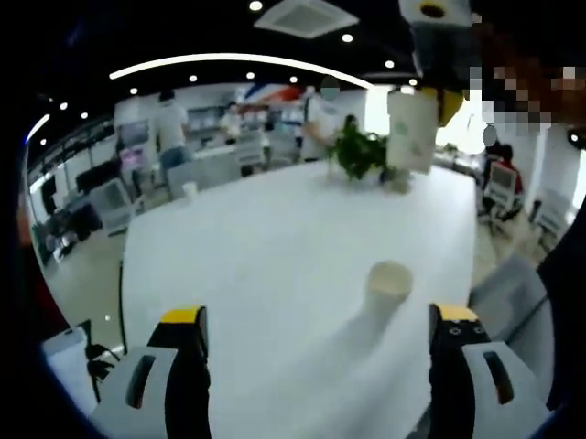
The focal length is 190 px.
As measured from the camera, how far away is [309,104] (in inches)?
55.65

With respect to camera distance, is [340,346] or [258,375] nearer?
[258,375]

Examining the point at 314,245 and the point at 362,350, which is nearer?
the point at 362,350

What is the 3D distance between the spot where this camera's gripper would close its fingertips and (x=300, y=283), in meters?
0.286

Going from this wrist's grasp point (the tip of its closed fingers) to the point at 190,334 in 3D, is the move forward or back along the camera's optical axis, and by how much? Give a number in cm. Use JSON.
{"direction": "back", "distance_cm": 5.2}

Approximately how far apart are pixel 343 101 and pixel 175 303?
23.857ft

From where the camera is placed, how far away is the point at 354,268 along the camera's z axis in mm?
438

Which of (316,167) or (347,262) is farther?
(316,167)

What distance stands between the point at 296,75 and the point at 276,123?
96.70 inches

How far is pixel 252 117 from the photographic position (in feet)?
14.978

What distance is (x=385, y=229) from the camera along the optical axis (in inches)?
23.30

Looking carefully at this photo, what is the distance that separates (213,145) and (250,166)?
7.054 ft

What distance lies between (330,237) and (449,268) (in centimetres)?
34.7

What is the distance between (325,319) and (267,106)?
19.018ft

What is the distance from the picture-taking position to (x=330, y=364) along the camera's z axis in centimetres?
24.1

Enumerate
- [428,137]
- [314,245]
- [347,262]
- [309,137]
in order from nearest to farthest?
[428,137], [347,262], [314,245], [309,137]

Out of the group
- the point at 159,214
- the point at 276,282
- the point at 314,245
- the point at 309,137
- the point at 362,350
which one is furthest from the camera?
the point at 309,137

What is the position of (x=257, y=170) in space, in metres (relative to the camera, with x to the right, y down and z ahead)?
(-0.985, -0.983, 3.340)

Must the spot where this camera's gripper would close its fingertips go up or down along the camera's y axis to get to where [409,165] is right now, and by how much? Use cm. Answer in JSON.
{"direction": "up", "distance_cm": 11.7}

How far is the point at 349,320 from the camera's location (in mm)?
315

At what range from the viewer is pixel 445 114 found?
15.0cm

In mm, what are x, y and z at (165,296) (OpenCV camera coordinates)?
(-336, 164, 329)

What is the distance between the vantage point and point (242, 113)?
4.367 m

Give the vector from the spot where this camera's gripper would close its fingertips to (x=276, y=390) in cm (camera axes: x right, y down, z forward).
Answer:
(-4.9, 18.6, 7.6)

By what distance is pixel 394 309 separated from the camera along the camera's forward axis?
0.270 metres

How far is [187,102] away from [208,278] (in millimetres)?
5130

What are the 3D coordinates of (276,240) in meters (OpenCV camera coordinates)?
(-0.098, 0.045, 0.539)
